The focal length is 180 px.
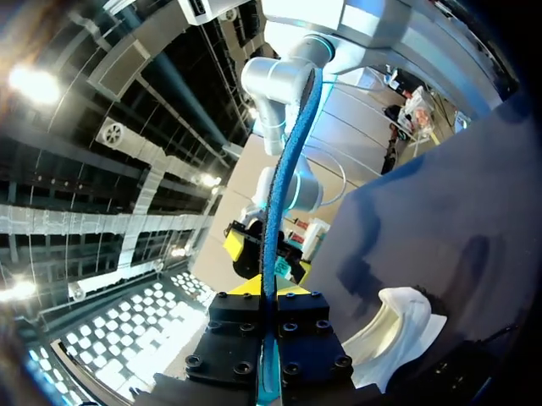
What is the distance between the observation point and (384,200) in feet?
1.68

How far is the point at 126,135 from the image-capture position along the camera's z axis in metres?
3.08

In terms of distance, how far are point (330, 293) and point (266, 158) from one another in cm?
190.0

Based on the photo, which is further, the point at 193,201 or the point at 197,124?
the point at 193,201

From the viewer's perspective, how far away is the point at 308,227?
77.79 inches

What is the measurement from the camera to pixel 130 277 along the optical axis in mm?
5134

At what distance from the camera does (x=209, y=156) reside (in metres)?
6.55

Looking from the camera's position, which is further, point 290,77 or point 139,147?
point 139,147

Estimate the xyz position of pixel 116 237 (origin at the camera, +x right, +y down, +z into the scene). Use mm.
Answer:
(-5138, 1005, 4324)

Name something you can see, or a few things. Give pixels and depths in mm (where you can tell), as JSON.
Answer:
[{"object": "shoe", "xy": [398, 325]}, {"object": "insole", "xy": [284, 169], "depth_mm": 88}]

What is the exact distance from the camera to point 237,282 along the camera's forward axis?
2.45 meters

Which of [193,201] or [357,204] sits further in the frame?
[193,201]

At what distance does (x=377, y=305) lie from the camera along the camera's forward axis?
0.974ft

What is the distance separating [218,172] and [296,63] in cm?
692.3

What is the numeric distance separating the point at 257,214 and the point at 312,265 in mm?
684

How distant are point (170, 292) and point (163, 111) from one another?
6.69 metres

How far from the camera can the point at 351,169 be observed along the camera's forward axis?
6.920ft

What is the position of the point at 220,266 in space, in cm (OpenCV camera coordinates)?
(-71.4, 86.0, 246.1)
